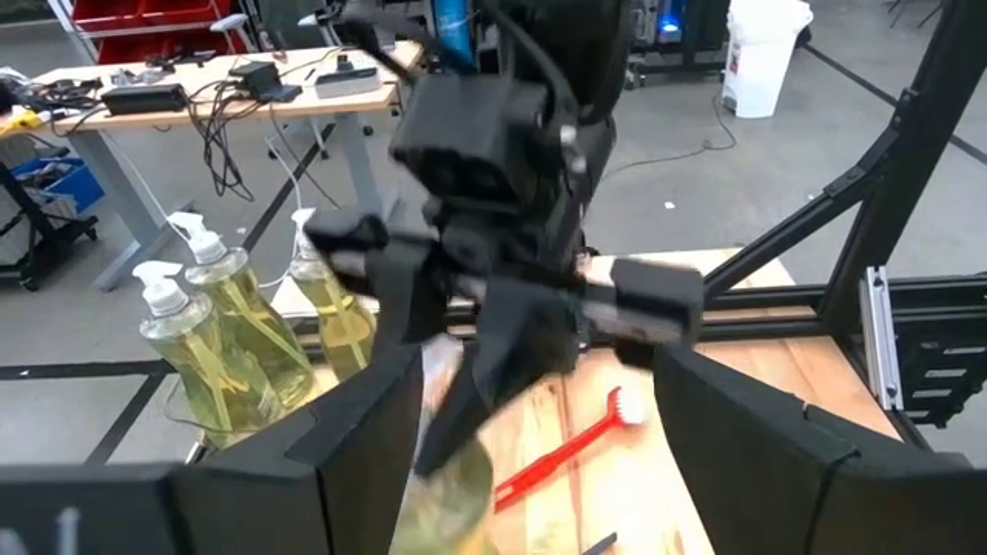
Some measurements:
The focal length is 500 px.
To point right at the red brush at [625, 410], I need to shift 12.2 cm to the right and 24.9 cm down.
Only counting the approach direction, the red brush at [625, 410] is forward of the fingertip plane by 34.8 cm.
